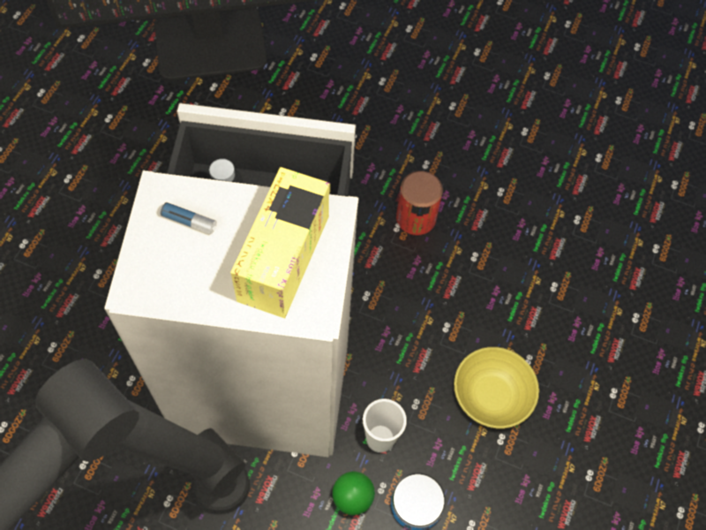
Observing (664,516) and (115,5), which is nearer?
(664,516)

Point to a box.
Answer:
(281,243)

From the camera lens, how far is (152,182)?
1.06 meters

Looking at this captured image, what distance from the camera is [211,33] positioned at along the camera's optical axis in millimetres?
1788

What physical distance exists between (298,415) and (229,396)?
4.22 inches

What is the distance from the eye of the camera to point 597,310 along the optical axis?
156.2 centimetres

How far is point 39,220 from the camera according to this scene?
1607mm

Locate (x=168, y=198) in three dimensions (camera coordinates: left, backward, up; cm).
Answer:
(22.2, -104.8, 8.0)

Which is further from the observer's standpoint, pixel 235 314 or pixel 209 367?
pixel 209 367

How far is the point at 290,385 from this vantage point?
1.13 meters

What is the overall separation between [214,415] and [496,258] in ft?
2.00

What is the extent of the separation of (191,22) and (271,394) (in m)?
0.96

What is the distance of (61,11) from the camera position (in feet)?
5.42

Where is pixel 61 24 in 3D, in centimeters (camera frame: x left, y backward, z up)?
(56.2, -168.1, 46.3)

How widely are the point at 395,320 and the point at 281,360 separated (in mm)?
517

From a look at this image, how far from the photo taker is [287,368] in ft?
3.52

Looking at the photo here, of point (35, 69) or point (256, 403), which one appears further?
point (35, 69)

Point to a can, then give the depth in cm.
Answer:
(417, 502), 136.4 cm

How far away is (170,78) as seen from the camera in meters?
1.75
